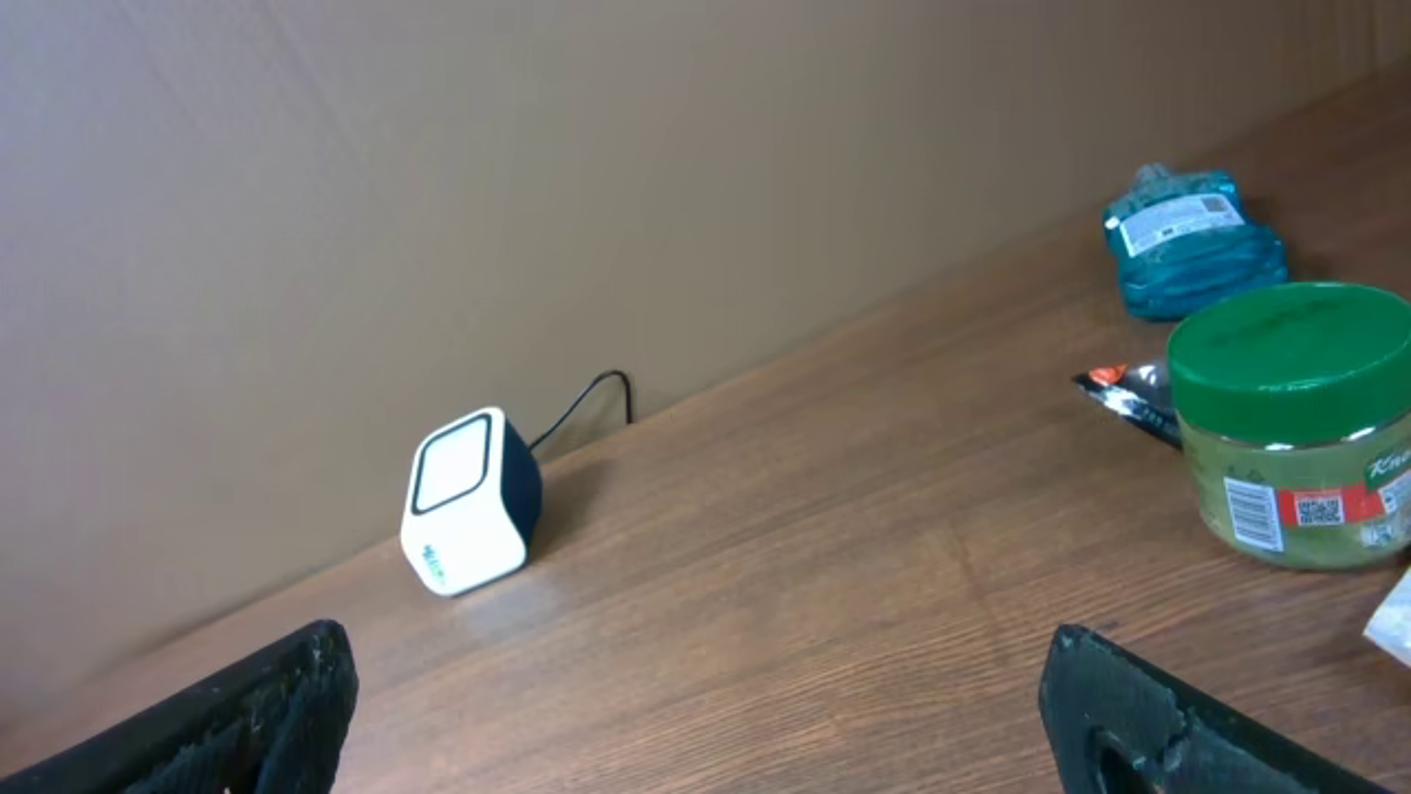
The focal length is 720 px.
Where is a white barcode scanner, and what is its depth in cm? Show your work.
Position in the image: (477, 484)
Opposite edges: (403, 533), (539, 471)
Apparent size = √((539 - 403)² + (533 - 471)²) = 149 px
True size ≈ 11.4 cm
Distance from the camera = focal length × true size / apparent size = 720 × 11.4 / 149 = 55.1 cm
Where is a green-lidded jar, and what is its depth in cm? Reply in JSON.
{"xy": [1290, 356], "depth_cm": 23.2}
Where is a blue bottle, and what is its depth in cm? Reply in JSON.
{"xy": [1193, 252], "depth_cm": 40.2}
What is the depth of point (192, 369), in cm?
63.4
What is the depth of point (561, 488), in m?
0.611
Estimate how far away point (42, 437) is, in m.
0.658
